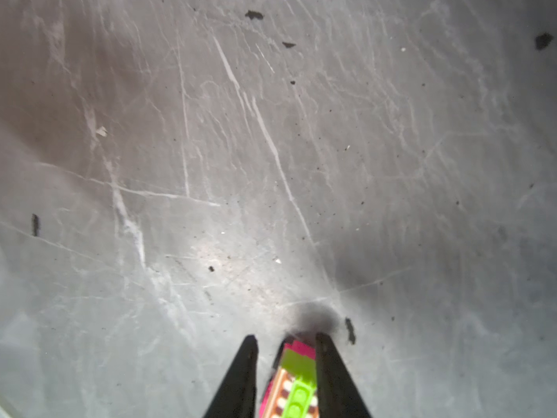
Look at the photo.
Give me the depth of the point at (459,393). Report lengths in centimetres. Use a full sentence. The point at (459,393) lies at roughly 13.4 centimetres from the camera.
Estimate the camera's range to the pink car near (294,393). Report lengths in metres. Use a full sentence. Looking through the camera, the pink car near (294,393) is about 0.120 metres away.
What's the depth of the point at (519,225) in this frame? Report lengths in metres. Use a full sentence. The point at (519,225) has a depth from the camera of 0.122 metres.
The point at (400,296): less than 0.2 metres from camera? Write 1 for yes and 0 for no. 1
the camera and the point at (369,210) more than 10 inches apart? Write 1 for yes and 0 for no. 0
